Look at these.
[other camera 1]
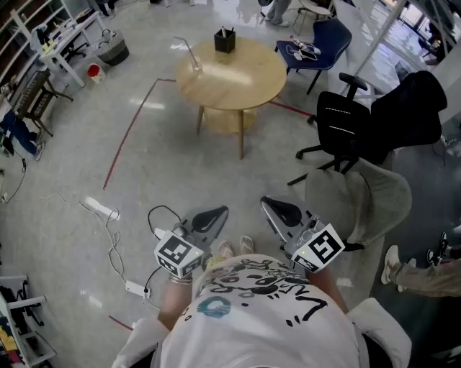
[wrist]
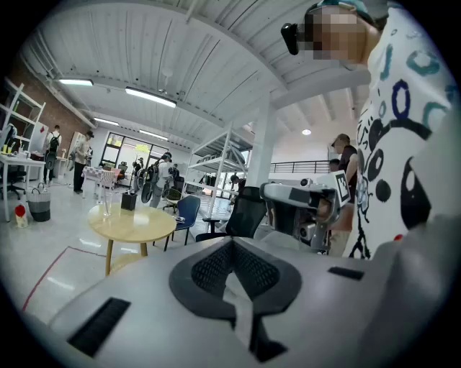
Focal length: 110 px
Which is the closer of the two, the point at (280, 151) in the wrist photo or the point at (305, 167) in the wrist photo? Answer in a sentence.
Measured from the camera, the closer of the point at (280, 151) in the wrist photo and the point at (305, 167) in the wrist photo is the point at (305, 167) in the wrist photo.
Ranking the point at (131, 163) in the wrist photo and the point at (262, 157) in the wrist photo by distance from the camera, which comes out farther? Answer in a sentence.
Of the point at (131, 163) in the wrist photo and the point at (262, 157) in the wrist photo, the one farther from the camera is the point at (131, 163) in the wrist photo.
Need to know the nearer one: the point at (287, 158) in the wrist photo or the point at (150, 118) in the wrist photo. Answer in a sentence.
In the comparison between the point at (287, 158) in the wrist photo and the point at (150, 118) in the wrist photo, the closer to the camera is the point at (150, 118) in the wrist photo.
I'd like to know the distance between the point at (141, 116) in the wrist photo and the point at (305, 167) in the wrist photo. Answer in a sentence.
The real-world distance between the point at (141, 116) in the wrist photo and the point at (305, 167) in the wrist photo is approximately 9.07 m.
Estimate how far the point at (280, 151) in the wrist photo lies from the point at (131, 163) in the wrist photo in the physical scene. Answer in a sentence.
The actual distance between the point at (131, 163) in the wrist photo and the point at (280, 151) in the wrist photo is close to 9.49 m.
